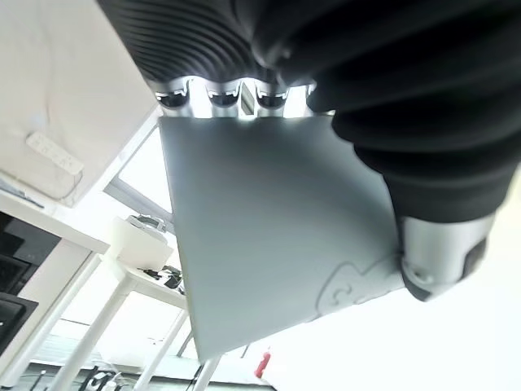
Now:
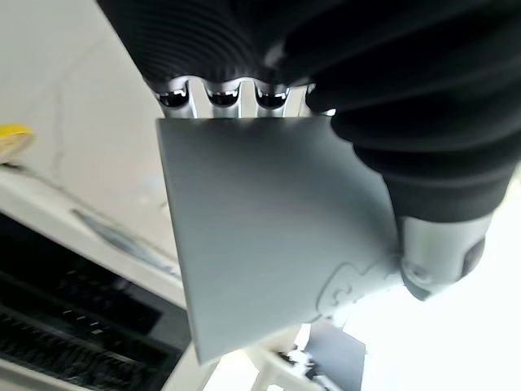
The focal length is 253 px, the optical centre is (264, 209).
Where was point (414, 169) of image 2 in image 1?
on the gripper
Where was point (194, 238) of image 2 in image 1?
moved
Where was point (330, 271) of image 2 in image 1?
moved
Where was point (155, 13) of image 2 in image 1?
on the gripper
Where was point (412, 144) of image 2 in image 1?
on the gripper
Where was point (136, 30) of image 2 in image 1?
on the gripper
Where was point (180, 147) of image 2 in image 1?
moved
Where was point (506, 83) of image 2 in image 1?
on the gripper
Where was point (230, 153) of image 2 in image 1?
moved
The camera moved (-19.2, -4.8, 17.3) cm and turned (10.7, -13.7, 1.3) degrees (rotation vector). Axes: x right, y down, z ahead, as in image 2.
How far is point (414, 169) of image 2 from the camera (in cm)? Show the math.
Same point in image 1: it moves with the camera, so can't triangulate
Estimated depth ≈ 6.1 cm
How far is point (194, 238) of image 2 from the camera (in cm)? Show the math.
Same point in image 1: it moved, so can't triangulate
Estimated depth ≈ 8.1 cm
